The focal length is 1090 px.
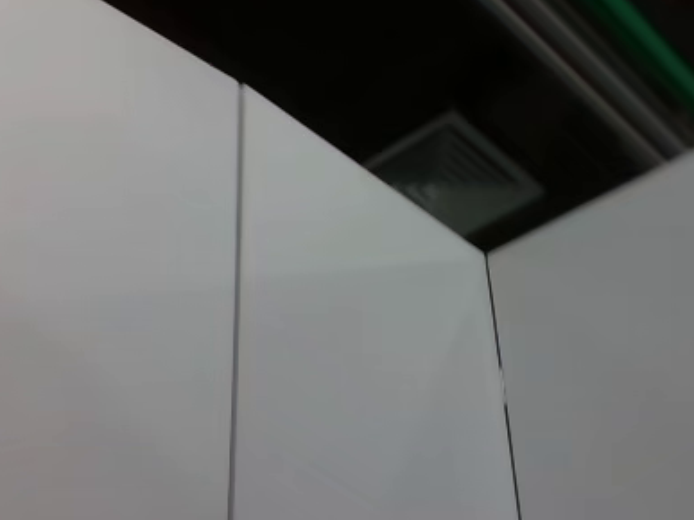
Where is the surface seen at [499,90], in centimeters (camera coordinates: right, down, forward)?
(46.1, -51.3, 330.2)

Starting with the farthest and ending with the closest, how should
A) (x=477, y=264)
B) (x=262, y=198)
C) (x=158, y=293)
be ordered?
(x=477, y=264)
(x=262, y=198)
(x=158, y=293)

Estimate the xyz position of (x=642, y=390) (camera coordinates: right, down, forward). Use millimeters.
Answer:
(294, 130, 1082)

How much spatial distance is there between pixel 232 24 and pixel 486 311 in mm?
2133

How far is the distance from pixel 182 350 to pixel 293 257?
0.660 ft

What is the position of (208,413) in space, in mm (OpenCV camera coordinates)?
(-105, 117, 831)

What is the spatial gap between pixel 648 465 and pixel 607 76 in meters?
2.077

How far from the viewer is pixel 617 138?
125.41 inches

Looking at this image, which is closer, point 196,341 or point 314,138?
point 196,341

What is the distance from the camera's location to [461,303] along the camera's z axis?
1.225 metres

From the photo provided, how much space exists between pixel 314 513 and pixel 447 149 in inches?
103.33

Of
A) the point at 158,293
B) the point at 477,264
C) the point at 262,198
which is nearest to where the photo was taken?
the point at 158,293

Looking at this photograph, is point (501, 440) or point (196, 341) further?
point (501, 440)

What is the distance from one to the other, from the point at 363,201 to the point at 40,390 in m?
0.507

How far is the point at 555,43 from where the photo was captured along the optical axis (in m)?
2.840

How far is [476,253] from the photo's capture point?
4.297 ft

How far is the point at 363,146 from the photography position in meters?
3.501

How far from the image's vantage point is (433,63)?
3.251 m

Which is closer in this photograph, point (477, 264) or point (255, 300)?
point (255, 300)

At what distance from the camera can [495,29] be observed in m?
3.127

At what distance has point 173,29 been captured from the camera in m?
3.230

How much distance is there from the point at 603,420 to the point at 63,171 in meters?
0.585

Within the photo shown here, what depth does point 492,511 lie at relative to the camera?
1.064 metres
